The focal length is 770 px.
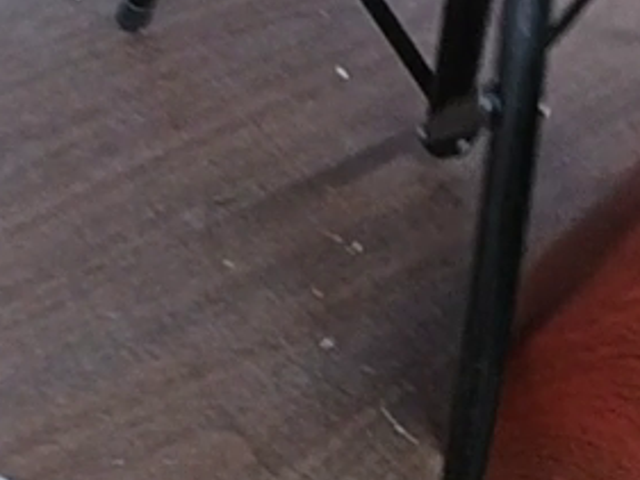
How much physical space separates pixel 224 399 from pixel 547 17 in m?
0.183

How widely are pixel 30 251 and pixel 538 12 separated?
24.4 centimetres

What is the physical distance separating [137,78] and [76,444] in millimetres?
202

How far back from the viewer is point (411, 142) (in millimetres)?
366

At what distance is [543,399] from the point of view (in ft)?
0.691

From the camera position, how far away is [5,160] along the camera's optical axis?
0.358m

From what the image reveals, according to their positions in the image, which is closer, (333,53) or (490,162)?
(490,162)

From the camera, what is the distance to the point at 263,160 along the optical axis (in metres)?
0.359

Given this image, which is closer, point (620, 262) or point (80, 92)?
point (620, 262)

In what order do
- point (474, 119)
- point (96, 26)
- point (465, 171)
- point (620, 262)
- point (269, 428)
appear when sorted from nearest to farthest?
1. point (620, 262)
2. point (269, 428)
3. point (474, 119)
4. point (465, 171)
5. point (96, 26)

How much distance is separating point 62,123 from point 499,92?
0.259 m

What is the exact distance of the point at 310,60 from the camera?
15.87 inches

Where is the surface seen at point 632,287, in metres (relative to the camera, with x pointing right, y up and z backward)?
(0.072, -0.012, -0.168)

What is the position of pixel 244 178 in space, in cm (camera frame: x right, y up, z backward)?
(-3.5, 2.8, -35.1)

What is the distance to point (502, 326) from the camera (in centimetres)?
20.1

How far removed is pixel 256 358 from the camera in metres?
0.296

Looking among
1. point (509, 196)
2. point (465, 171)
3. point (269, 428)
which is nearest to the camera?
point (509, 196)

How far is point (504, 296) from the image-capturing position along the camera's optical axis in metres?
0.198

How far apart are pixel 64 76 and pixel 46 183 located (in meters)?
0.077

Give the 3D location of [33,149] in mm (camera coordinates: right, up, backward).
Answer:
(-143, 44, -362)

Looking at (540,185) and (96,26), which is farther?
(96,26)

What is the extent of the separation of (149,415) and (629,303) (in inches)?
7.21

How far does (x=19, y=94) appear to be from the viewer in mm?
386
